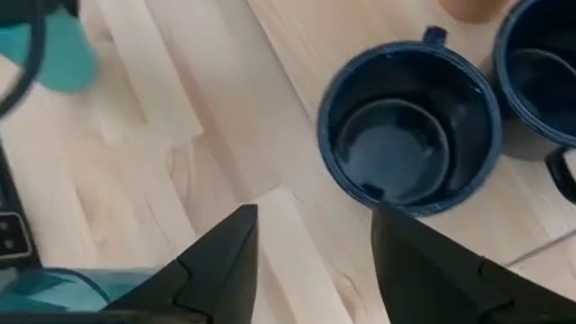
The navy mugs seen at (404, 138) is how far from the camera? 0.34 meters
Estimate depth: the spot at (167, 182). 0.40 meters
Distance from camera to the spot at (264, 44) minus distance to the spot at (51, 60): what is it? 0.05 meters
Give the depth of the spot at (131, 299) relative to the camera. 0.06 meters
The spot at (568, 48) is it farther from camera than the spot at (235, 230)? Yes
